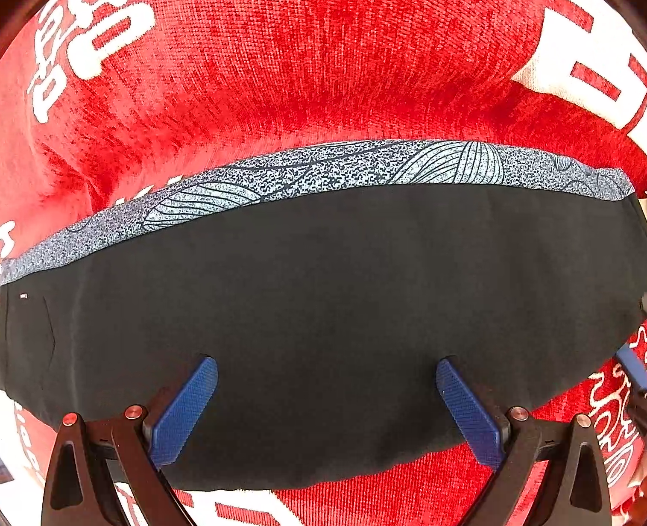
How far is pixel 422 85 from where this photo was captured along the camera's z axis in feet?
0.483

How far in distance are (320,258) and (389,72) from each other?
0.136 m

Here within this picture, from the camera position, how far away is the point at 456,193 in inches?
5.58

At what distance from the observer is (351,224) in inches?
5.57

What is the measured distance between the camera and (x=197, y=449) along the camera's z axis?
106 mm

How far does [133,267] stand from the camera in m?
0.150

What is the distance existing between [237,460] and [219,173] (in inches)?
6.80

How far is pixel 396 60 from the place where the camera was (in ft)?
0.429

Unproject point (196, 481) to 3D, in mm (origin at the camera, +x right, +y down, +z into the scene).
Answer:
(-73, 122, 98)

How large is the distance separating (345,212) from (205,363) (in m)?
0.104

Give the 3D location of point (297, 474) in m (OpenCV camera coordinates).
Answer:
(-0.013, 0.105, 0.100)

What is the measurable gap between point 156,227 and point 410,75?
0.204 meters

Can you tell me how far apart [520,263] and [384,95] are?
0.144m

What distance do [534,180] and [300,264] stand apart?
176 millimetres

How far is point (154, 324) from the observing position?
0.136 metres

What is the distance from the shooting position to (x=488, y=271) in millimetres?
125

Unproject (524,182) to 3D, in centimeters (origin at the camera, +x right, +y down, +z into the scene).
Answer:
(14.1, -6.0, 14.0)

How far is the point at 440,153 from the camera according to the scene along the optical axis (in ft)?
0.487
